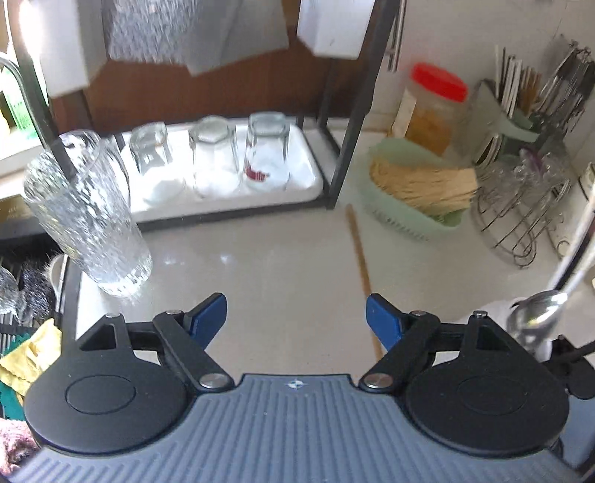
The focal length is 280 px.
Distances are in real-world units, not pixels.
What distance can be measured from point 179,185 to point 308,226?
17.3cm

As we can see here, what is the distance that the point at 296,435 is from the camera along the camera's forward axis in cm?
4.4

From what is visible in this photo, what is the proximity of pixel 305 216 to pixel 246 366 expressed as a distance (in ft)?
0.627

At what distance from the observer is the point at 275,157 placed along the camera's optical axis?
0.332m

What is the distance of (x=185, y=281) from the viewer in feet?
0.894

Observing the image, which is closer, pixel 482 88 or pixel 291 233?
pixel 291 233

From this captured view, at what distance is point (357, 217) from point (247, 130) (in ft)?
0.583

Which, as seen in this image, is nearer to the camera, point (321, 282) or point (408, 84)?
point (321, 282)

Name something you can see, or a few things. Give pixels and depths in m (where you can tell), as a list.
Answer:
- black-framed shelf [237,211]: 0.326 m
- green basket [408,210]: 0.298 m
- textured tall glass [86,211]
- single wooden chopstick [362,268]: 0.313 m
- red-lidded jar [432,111]: 0.353 m

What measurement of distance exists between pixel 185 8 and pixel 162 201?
0.228 meters

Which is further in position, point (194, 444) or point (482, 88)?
point (482, 88)

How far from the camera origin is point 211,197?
0.333 m

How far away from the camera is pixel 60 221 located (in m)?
0.155

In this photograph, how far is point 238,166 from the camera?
1.106 ft

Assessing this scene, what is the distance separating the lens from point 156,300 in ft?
0.837

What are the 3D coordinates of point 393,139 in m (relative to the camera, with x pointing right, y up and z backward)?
(0.137, 0.136, -0.362)

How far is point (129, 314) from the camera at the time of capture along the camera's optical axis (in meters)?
0.240

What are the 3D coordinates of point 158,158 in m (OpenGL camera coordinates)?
(-0.167, 0.094, -0.303)
